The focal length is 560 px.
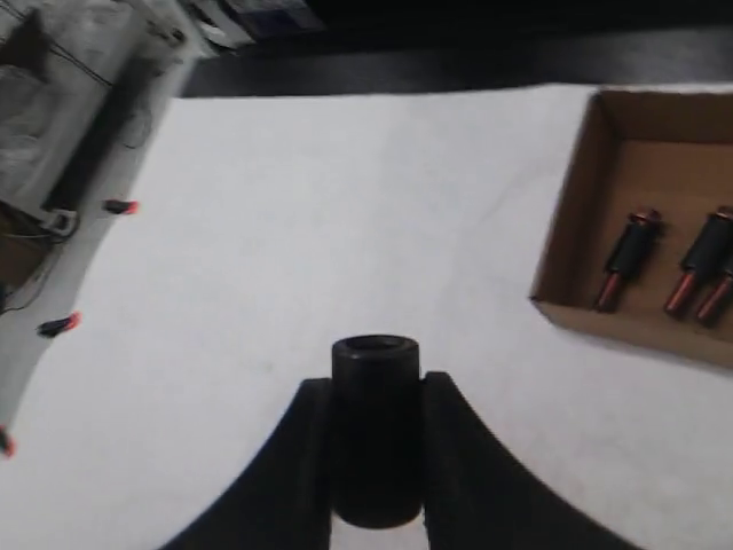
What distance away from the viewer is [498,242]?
0.426 metres

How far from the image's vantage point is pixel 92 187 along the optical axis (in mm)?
2244

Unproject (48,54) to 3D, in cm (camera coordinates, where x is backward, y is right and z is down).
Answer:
(-224.7, -127.4, -77.9)

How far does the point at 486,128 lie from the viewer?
0.474 meters

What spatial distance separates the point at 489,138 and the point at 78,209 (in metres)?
2.161

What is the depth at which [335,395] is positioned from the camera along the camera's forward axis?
0.357 ft

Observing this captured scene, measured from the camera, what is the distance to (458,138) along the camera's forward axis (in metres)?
0.485

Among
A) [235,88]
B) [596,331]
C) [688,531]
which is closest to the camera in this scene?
[688,531]

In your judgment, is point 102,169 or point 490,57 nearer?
point 490,57

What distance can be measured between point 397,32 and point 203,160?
0.268 m

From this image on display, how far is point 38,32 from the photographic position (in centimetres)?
231.2

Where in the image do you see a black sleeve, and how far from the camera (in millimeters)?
(377, 460), 105 millimeters

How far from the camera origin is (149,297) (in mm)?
617

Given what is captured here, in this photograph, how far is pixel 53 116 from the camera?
2193 millimetres

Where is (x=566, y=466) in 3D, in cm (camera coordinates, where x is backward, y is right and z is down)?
(-34.4, 11.8, 13.0)

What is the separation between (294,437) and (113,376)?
570 millimetres

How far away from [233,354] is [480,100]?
1.042ft

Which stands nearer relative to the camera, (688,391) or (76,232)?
(688,391)
